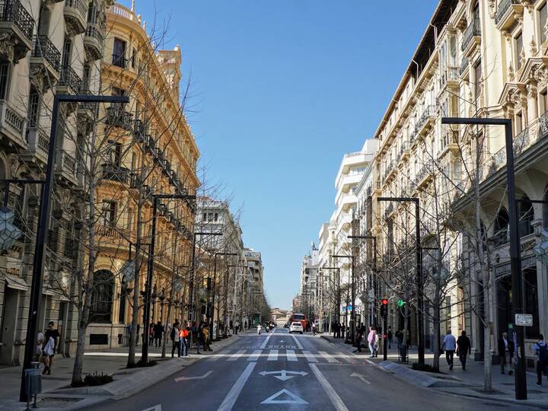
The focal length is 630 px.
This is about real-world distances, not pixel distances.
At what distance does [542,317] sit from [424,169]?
58.4 ft

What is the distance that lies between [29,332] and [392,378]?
43.8 feet

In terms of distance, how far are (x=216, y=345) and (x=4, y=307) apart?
73.6 ft

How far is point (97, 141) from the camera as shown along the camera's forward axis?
1368 inches

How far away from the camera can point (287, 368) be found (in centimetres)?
2516

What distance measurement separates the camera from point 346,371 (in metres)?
25.1

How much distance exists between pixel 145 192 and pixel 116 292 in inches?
576

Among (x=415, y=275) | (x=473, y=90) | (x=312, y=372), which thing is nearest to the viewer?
(x=312, y=372)

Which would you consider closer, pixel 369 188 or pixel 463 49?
pixel 463 49

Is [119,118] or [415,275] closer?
[119,118]

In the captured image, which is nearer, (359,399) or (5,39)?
(359,399)

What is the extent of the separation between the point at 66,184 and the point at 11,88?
245 inches

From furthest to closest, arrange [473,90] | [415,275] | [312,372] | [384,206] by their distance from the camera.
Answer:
[384,206] → [473,90] → [415,275] → [312,372]

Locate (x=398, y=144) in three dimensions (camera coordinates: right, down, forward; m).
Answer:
(11.49, -5.58, 58.03)

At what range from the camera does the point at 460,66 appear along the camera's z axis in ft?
123

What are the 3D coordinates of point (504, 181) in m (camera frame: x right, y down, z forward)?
(9.80, -1.02, 26.77)

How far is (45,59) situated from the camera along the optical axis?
78.2ft

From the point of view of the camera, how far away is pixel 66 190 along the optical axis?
28531 millimetres

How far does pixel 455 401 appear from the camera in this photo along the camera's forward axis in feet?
53.3

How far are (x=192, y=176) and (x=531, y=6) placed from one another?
138 ft

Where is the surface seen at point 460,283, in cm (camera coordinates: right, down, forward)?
(814, 340, 2741)

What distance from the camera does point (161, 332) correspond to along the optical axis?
42.2 metres

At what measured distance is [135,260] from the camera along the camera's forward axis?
2292 centimetres
